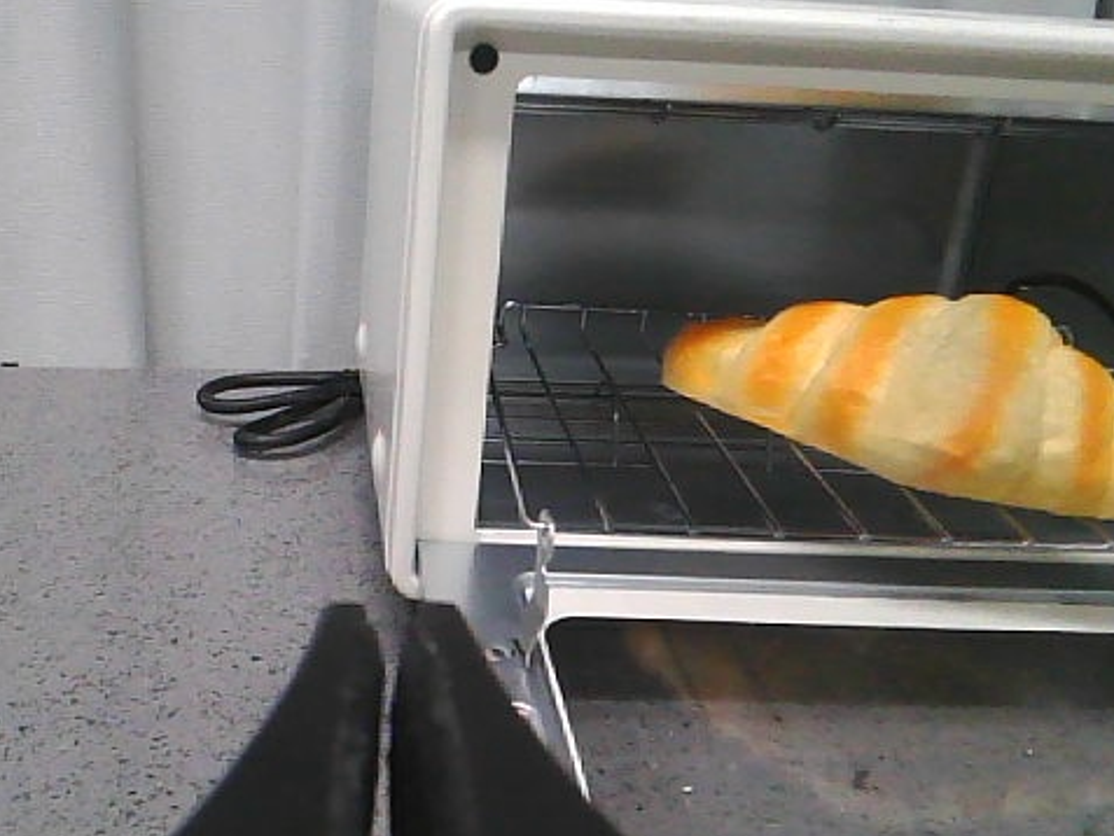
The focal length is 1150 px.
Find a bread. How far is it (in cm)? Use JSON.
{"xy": [961, 395], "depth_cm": 31.9}
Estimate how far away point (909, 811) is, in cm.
31.5
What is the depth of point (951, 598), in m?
0.354
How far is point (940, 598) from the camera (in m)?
0.353
